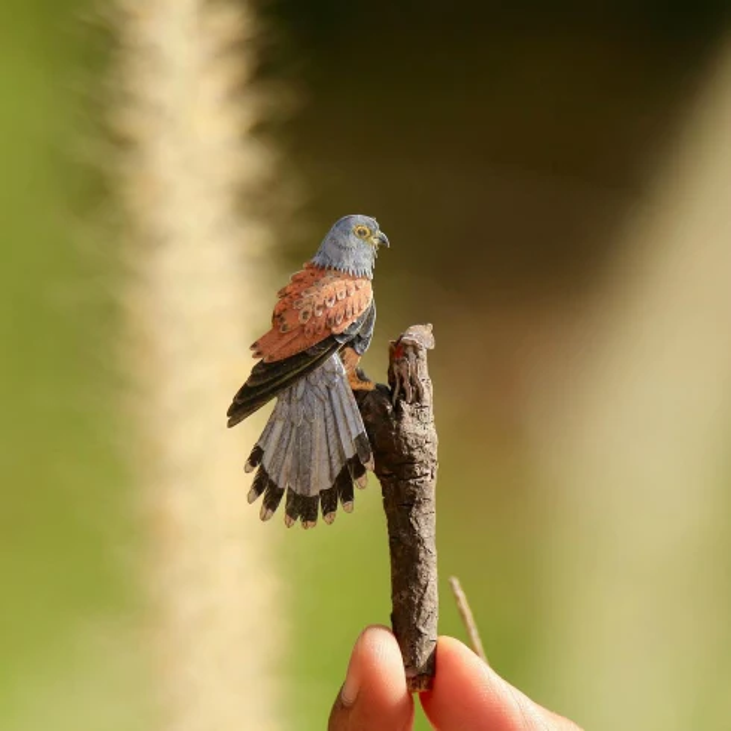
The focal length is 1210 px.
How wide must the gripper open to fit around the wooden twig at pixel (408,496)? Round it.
About 0.01 meters
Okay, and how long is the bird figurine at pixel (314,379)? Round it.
About 0.06 meters
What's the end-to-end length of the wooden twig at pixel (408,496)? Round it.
About 0.07 meters
